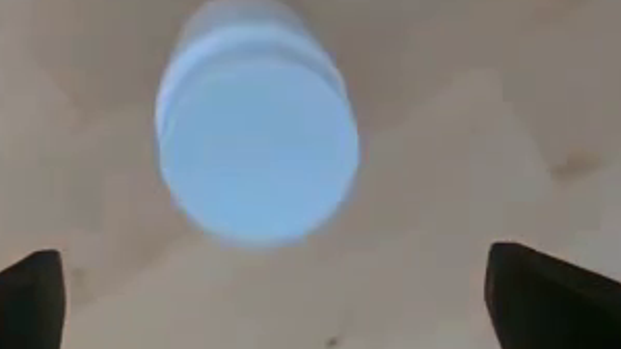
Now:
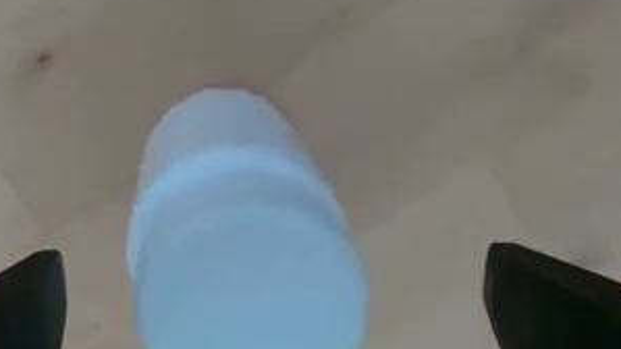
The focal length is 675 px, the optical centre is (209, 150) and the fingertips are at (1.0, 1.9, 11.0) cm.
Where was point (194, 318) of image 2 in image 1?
[207, 157]
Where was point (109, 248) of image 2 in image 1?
[141, 133]
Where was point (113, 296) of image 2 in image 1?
[146, 173]
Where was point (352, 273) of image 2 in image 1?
[342, 128]
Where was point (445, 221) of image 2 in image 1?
[448, 127]
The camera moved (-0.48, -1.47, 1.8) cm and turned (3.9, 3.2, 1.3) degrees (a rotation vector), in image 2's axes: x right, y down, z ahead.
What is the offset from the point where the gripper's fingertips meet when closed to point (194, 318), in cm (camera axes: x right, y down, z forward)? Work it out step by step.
Match in image 1: (207, 157)
Lens distortion: small
Corrected for the turn = (207, 157) rotated by (-3.9, -3.2, -1.3) degrees = (170, 204)
Shift in y = 204 − 318 = -114 px
Pixels from centre = 204 − 150 = 54 px
Depth = (focal length × move down − pixels from centre × move ahead) / shift = (675 × (-1.47) − 54 × 1.8) / (-114) = (-992.25 − 97.2) / (-114) = -1089.45 / (-114) = 9.6 cm
Right of the camera = (x − centre x) × depth / focal length = (194 − 209) × 9.6 / 675 = -0.2 cm
Down from the camera = (y − centre y) × depth / focal length = (318 − 150) × 9.6 / 675 = 2.4 cm
From the fingertips = (right, down, depth) − fingertips = (-0.2, 2.4, 9.6) − (1.0, 1.9, 11.0) = (-1.2, 0.5, -1.4) cm
Would the fingertips close on that exact spot? yes
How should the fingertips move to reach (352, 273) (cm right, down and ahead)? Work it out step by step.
Match in image 1: (342, 128)
Lens distortion: small
Corrected for the turn = (342, 128) rotated by (-3.9, -3.2, -1.3) degrees = (303, 171)
Shift in y = 171 − 273 = -102 px
Pixels from centre = 171 − 150 = 21 px
Depth = (focal length × move down − pixels from centre × move ahead) / shift = (675 × (-1.47) − 21 × 1.8) / (-102) = (-992.25 − 37.8) / (-102) = -1030.05 / (-102) = 10.1 cm
Right of the camera = (x − centre x) × depth / focal length = (352 − 209) × 10.1 / 675 = 2.1 cm
Down from the camera = (y − centre y) × depth / focal length = (273 − 150) × 10.1 / 675 = 1.8 cm
From the fingertips = (right, down, depth) − fingertips = (2.1, 1.8, 10.1) − (1.0, 1.9, 11.0) = (1.1, -0.1, -0.9) cm
Would the fingertips close on that exact spot? yes
